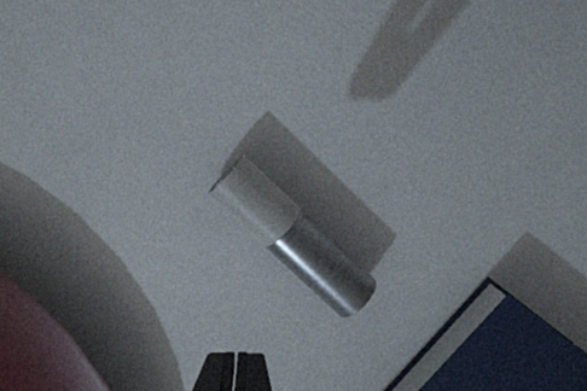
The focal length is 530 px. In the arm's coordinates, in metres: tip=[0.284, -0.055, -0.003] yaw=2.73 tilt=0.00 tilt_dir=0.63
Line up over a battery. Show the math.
Battery: at (294, 238)
Spot straight below the gripper: (244, 272)
Gap right in the picture ~ 0.017 m
Gap up in the picture ~ 0.019 m
Picture right, in the arm's axes = (cos(yaw), sin(yaw)) = (cos(2.73), sin(2.73)) = (-0.916, 0.400)
Picture up, in the arm's axes = (-sin(yaw), cos(yaw)) = (-0.400, -0.916)
Move = gap right * picture right + gap up * picture up = 0.017 * (-0.916, 0.400) + 0.019 * (-0.400, -0.916) = (-0.023, -0.011) m
Target = tip + move = (0.284, -0.055) + (-0.023, -0.011) = (0.261, -0.066) m
Length of the move = sqrt((-0.023)**2 + (-0.011)**2) = 0.025 m
Lined up to begin with (within 0.02 m)? 0.025 >= 0.02, so no
